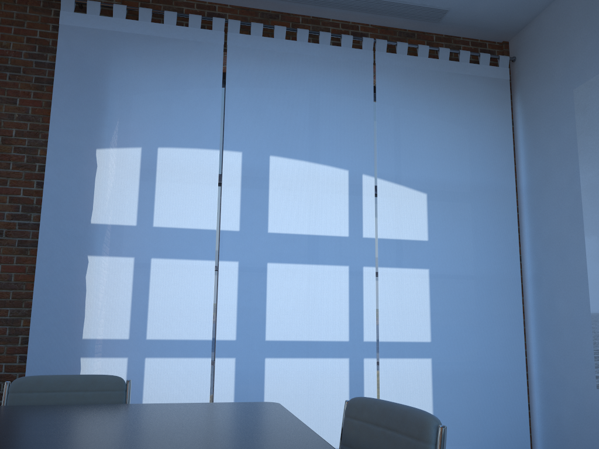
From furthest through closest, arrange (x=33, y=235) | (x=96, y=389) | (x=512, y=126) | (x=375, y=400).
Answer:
(x=512, y=126) → (x=33, y=235) → (x=96, y=389) → (x=375, y=400)

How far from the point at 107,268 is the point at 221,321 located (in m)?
0.95

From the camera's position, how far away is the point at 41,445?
150 centimetres

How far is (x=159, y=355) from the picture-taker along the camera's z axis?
12.9 feet

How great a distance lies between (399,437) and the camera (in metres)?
1.54

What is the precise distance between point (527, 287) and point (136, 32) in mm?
4037

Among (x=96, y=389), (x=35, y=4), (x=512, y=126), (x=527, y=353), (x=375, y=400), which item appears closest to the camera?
(x=375, y=400)

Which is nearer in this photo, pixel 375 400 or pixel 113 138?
pixel 375 400

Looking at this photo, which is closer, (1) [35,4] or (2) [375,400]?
(2) [375,400]

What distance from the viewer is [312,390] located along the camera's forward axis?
4.12 m

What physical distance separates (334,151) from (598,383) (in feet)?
8.94

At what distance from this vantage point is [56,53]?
13.8 ft

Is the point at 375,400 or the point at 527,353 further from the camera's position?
the point at 527,353

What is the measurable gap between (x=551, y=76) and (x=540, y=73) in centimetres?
18

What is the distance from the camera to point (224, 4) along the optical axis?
4.60 m

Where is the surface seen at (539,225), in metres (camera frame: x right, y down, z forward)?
(2.11, -0.17, 4.55)

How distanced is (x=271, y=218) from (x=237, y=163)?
542 mm

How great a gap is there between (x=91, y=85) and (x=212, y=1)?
1.31 metres

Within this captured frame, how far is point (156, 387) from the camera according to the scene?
153 inches

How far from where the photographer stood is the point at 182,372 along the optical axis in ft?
12.9

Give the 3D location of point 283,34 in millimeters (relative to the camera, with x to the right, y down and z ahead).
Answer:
(-136, -1853, 4549)

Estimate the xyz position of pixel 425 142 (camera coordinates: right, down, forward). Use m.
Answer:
(1.14, -0.92, 4.67)

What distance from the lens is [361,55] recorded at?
184 inches
